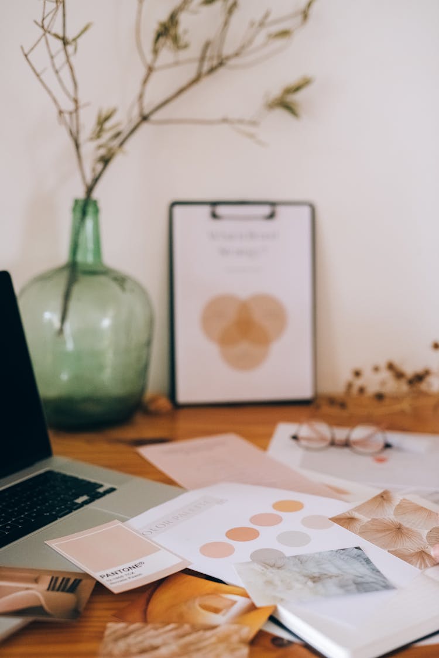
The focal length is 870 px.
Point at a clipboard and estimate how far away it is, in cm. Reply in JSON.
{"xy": [242, 301], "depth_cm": 134.2}
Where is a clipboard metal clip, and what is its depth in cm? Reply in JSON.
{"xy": [243, 211], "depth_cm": 134.5}
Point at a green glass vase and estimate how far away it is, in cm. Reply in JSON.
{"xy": [88, 333], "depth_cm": 120.3}
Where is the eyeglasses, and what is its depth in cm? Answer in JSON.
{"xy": [349, 440], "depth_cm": 117.0}
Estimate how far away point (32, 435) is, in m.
1.072
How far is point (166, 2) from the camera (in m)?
1.293
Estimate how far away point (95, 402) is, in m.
1.218
